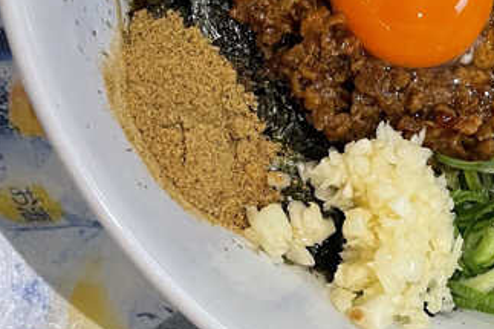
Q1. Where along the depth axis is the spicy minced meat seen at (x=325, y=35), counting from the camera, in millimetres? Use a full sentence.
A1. The spicy minced meat seen at (x=325, y=35) sits 335 mm from the camera.

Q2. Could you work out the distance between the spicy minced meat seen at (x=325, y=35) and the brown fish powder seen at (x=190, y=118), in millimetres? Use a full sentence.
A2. Measured in 3D, the distance from the spicy minced meat seen at (x=325, y=35) to the brown fish powder seen at (x=190, y=118) is 39 mm.

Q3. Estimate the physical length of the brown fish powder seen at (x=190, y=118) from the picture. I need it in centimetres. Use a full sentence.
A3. The actual length of the brown fish powder seen at (x=190, y=118) is close to 5.1 cm.

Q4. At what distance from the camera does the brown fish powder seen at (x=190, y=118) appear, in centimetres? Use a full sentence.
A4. The brown fish powder seen at (x=190, y=118) is at a depth of 31.8 cm.

